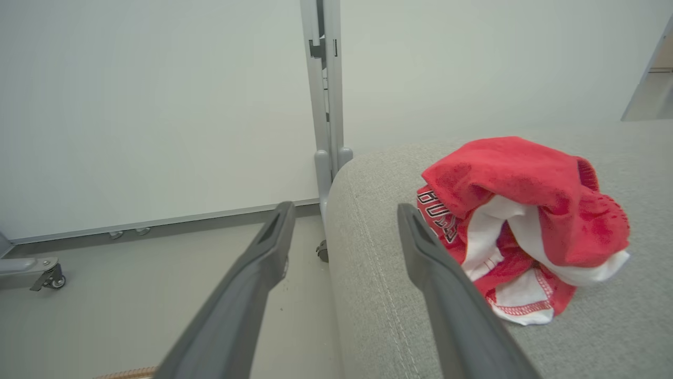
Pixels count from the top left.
Prompt: Looking at this photo, what's the depth of the point at (185, 116)?
A: 431.5 centimeters
B: 117.3 centimeters
C: 61.2 centimeters
D: 225.0 centimeters
Response: C

Prompt: For the point at (161, 328) and the point at (573, 207), whose distance to the camera is larger?
A: the point at (573, 207)
B: the point at (161, 328)
Response: B

Prompt: What depth would a depth sensor at the camera report for the point at (341, 46)?
A: 58.7 centimeters
B: 126.5 centimeters
Response: A

Prompt: Find the depth of the point at (243, 88).
A: 32.9 centimeters
B: 60.1 centimeters
C: 200.4 centimeters
D: 109.7 centimeters
Response: B

